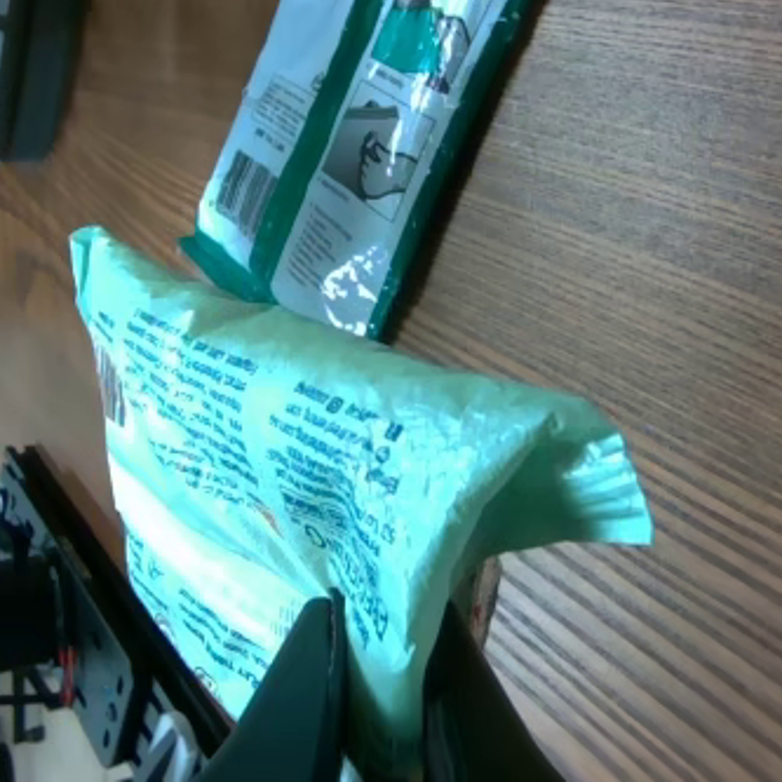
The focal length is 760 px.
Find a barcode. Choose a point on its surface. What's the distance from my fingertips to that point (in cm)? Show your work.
Where the fingertips would meet: at (383, 637), depth ≈ 9.5 cm
Barcode: at (247, 184), depth ≈ 34.5 cm
Forward = object depth - fingertip depth = 34.5 - 9.5 = 25.0 cm
Right of the fingertips ≈ -6.2 cm
Down from the fingertips ≈ -11.3 cm
Distance = √(forward² + right² + down²) = √(25.0² + (-6.2)² + (-11.3)²) = 28.1 cm
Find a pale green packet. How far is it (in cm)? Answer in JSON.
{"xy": [332, 466], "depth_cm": 9.3}
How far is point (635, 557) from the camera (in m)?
0.219
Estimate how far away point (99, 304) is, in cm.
14.6
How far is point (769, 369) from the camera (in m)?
0.195
